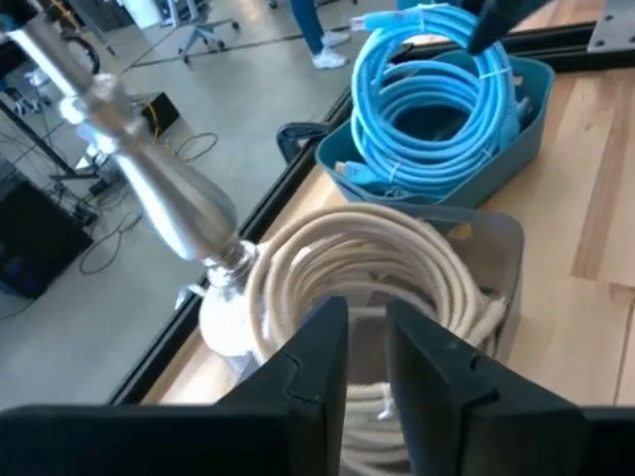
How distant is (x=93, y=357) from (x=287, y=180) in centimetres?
180.1

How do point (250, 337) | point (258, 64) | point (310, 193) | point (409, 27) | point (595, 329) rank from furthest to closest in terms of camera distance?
1. point (258, 64)
2. point (310, 193)
3. point (409, 27)
4. point (595, 329)
5. point (250, 337)

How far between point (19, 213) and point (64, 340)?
2.556ft

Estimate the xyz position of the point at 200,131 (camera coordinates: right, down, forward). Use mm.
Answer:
(-841, -766, 3101)

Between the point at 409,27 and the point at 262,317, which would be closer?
the point at 262,317

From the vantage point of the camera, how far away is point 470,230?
0.296m

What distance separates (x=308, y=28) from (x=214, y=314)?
303.7 cm

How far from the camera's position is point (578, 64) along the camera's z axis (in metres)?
0.467

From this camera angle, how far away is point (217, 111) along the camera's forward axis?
320.4 centimetres

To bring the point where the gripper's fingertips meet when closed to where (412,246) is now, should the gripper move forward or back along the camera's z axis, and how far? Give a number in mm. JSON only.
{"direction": "forward", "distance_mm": 178}

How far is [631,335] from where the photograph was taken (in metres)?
0.275

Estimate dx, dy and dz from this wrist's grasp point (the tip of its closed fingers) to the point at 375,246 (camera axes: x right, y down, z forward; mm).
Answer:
(28, -14, 193)

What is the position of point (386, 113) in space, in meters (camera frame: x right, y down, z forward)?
(0.069, -0.125, 0.427)

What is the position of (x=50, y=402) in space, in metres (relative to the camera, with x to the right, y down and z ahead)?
(-1.146, 0.708, 1.842)

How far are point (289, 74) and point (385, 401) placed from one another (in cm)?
321.4

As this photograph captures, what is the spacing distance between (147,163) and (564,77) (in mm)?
455

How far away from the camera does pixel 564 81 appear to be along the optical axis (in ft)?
1.545

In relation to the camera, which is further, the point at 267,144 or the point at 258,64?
the point at 258,64

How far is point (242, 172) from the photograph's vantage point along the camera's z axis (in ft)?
8.154

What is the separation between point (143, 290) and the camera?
6.927 feet

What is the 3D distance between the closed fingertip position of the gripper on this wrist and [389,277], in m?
0.213

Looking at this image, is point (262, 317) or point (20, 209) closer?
point (262, 317)

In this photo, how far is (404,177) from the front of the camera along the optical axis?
1.281 ft

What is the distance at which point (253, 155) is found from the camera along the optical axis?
256.6cm

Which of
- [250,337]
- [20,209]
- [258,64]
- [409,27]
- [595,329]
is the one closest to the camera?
[250,337]

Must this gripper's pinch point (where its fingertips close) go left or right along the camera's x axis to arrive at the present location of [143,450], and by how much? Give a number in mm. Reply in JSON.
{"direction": "left", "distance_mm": 27}

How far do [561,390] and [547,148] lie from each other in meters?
0.247
